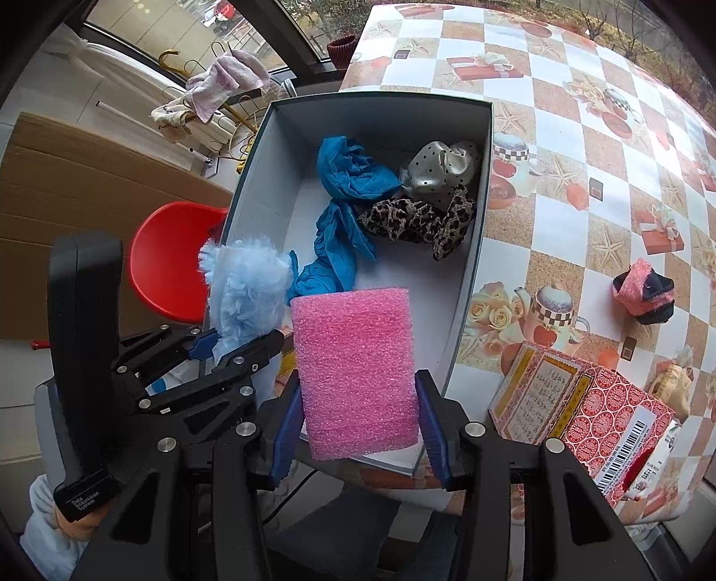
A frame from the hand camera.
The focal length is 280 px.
What's the spatial distance between the surface at (268, 88) and the surface at (343, 402)? -> Roughly 1047mm in a straight line.
Need depth of the surface at (330, 172) from the camera. -> The surface at (330, 172) sits about 215mm away.
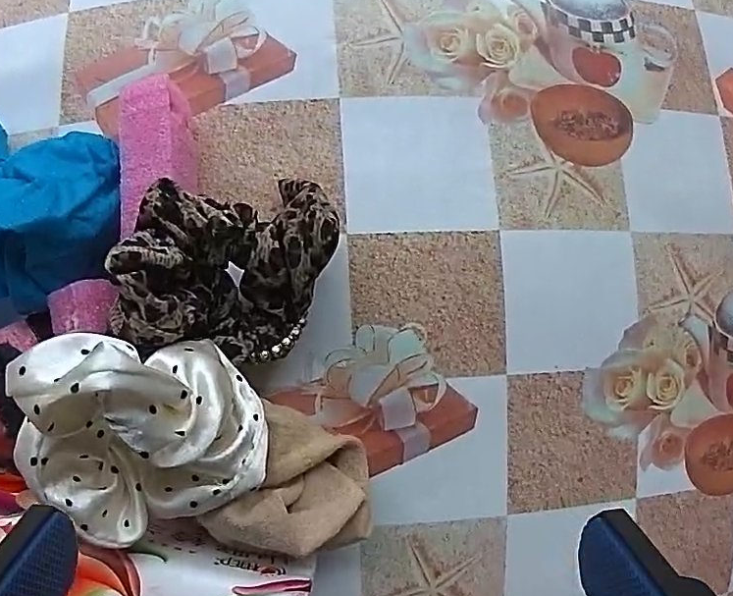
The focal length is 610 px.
What's the spatial distance between the surface at (519, 120) and the surface at (427, 63)? -> Roughly 50mm in a straight line.
Need depth of the surface at (23, 548) from the camera. -> The surface at (23, 548) sits about 84mm away.
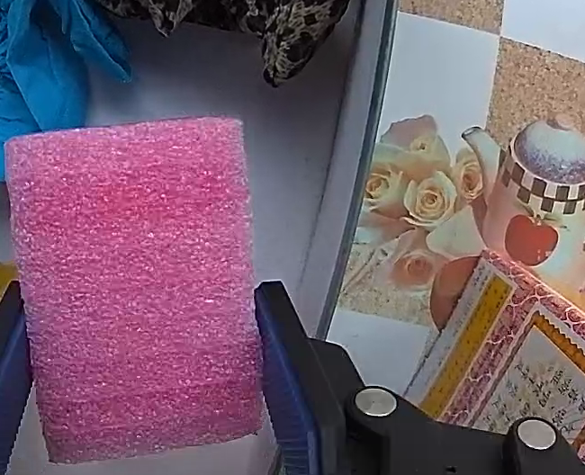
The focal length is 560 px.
What's the spatial distance between the surface at (65, 248) and the surface at (462, 345)? -> Roughly 159mm in a straight line.
Need depth of the surface at (151, 100) from the camera. -> The surface at (151, 100) sits about 219mm away.
